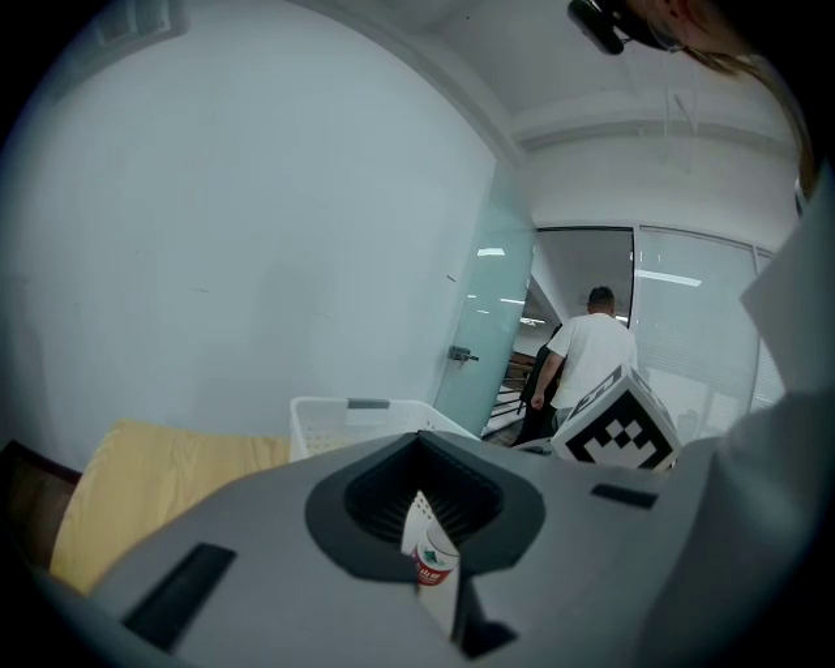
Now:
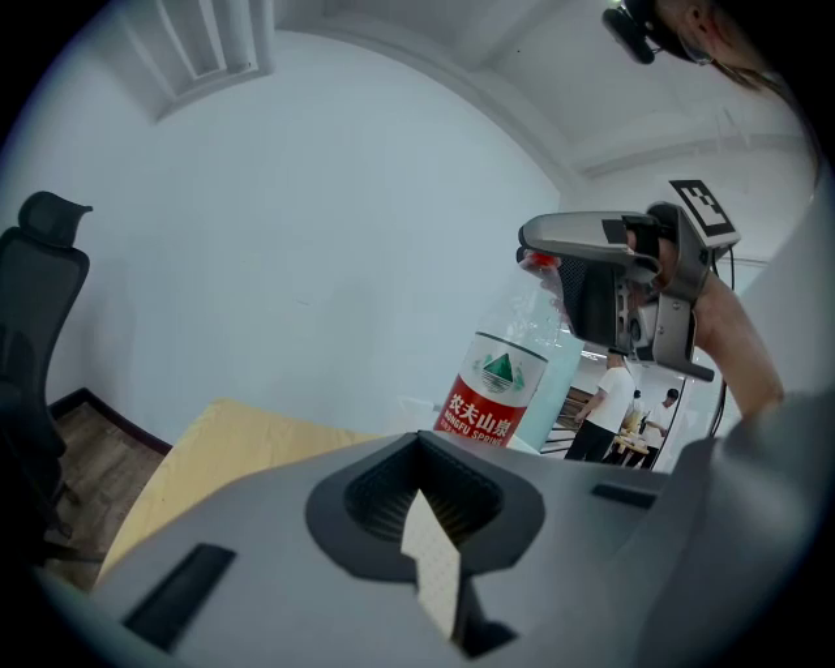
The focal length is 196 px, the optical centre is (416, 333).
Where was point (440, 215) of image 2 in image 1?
[362, 175]
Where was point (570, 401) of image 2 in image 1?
[514, 365]
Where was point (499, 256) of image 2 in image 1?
[431, 221]
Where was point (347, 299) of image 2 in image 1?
[253, 278]
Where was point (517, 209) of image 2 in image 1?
[451, 172]
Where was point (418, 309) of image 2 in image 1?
[340, 283]
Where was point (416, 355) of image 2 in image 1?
[344, 336]
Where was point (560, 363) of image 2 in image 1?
[501, 331]
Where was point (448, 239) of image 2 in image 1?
[372, 201]
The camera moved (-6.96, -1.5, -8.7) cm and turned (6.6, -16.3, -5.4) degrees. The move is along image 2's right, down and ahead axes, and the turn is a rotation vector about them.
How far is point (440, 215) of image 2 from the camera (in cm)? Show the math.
Match in image 1: (362, 175)
Lens distortion: too large to triangulate
Depth by eye: about 84.9 cm
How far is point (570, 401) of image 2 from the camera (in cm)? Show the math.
Match in image 1: (514, 365)
Lens distortion: too large to triangulate
Depth by eye: about 261.4 cm
